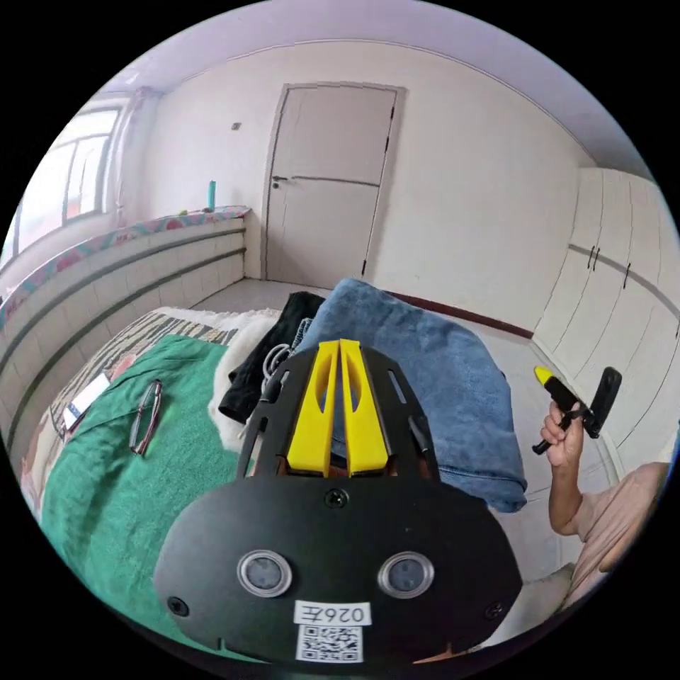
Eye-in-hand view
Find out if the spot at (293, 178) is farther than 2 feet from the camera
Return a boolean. True
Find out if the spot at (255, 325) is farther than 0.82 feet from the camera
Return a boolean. True
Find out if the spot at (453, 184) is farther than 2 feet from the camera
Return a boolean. True
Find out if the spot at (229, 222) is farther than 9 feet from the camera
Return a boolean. False
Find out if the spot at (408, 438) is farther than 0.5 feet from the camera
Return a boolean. False
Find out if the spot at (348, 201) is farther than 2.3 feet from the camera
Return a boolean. True
